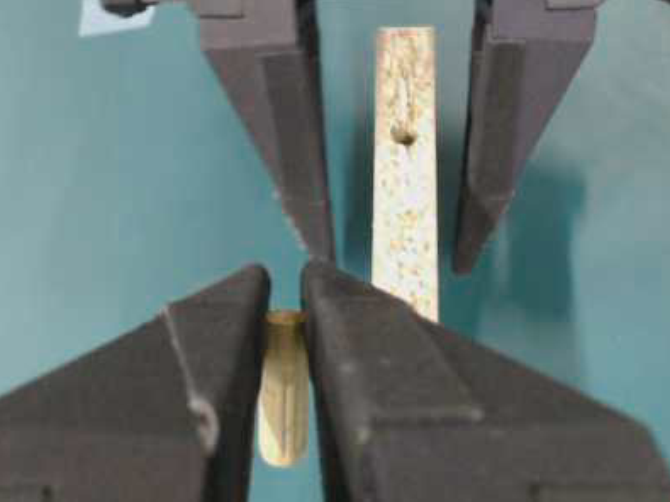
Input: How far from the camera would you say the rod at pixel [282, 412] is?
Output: It's roughly 14.4 centimeters from the lens.
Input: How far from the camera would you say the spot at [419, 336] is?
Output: It's roughly 11.6 centimeters from the lens.
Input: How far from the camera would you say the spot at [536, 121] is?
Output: It's roughly 25.5 centimeters from the lens.
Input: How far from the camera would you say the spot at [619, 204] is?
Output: It's roughly 31.9 centimeters from the lens.
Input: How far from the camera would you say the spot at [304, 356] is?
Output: It's roughly 14.5 centimeters from the lens.
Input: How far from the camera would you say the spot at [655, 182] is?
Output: It's roughly 32.2 centimeters from the lens.
